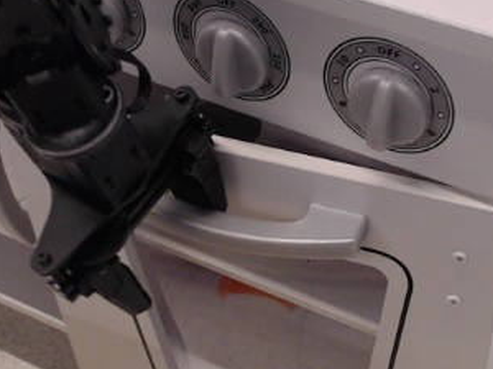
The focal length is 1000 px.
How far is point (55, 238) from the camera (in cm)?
42.1
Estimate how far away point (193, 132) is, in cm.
45.8
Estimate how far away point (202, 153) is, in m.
0.453
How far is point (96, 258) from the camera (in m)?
0.429
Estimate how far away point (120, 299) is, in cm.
44.7
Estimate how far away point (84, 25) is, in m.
0.371
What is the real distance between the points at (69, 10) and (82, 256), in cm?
12.2
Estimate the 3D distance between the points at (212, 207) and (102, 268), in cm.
7.3
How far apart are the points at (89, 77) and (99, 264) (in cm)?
8.8
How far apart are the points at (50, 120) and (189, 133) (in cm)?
8.8
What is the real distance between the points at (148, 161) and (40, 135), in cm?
5.9
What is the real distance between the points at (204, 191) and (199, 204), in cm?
1.8
